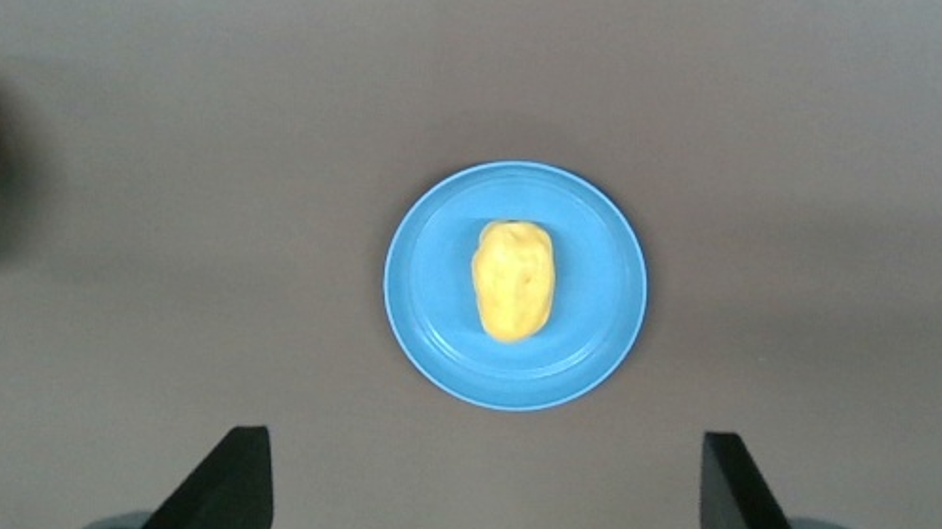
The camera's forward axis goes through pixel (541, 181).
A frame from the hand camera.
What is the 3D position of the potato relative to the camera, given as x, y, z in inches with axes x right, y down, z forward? (-0.8, 2.8, 20.4)
